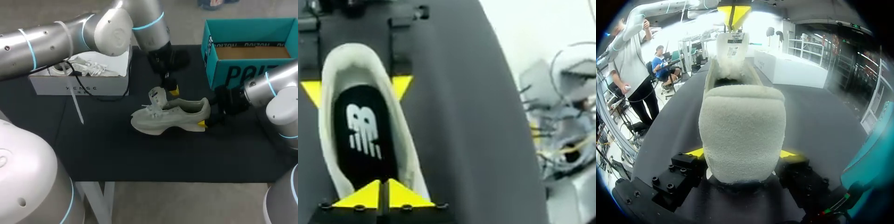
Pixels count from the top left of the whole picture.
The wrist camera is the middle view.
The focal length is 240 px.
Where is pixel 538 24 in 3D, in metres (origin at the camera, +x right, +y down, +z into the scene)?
(0.684, -0.590, 1.556)

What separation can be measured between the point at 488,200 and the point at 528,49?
1332 millimetres

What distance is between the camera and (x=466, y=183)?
0.943 feet

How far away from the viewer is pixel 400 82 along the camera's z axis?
0.771ft

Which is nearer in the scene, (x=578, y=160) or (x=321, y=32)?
(x=321, y=32)

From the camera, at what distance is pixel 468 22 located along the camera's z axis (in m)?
0.36

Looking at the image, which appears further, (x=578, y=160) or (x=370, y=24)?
(x=578, y=160)

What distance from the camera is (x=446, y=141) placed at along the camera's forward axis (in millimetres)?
294

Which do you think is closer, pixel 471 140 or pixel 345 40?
pixel 345 40

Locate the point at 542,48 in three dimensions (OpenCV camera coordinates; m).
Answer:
(0.653, -0.398, 1.484)

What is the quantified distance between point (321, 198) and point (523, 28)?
1552 mm

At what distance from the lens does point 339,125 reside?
22.5cm

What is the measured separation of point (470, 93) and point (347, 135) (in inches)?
6.74

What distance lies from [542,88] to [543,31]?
2.476 feet

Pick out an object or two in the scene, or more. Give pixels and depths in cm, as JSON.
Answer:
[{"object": "black insole", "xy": [363, 135], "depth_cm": 23.1}]

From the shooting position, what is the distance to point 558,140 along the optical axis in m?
1.08

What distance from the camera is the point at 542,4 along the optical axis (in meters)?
1.66

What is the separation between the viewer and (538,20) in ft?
5.17
